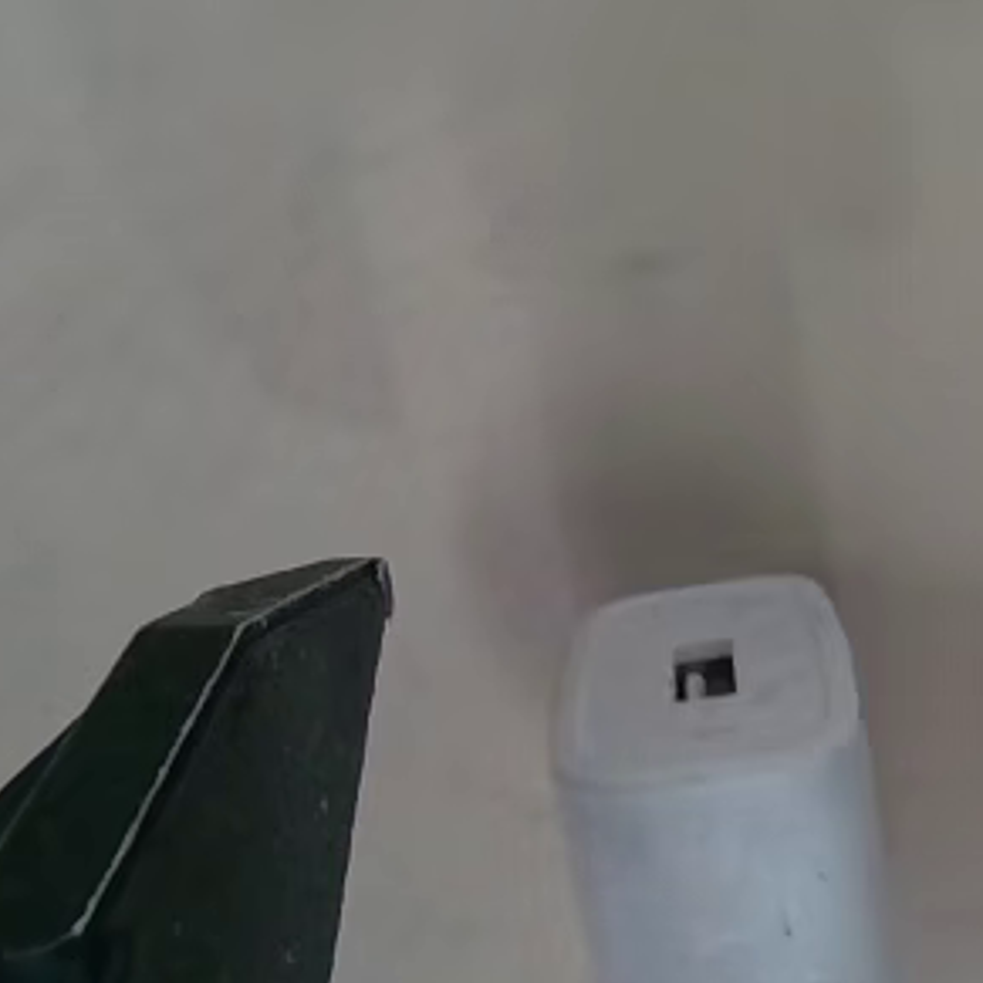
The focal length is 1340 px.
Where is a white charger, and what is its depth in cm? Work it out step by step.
Pixel: (711, 727)
Endpoints: (588, 942), (883, 886)
Apparent size = √((883 − 588)² + (942 − 886)²) = 300 px
Physical size ≈ 2.3 cm
Distance from the camera = focal length × physical size / apparent size = 1340 × 2.3 / 300 = 10.3 cm
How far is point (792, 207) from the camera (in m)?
0.113
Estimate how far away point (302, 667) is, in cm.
8.5
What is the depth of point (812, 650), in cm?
9.8
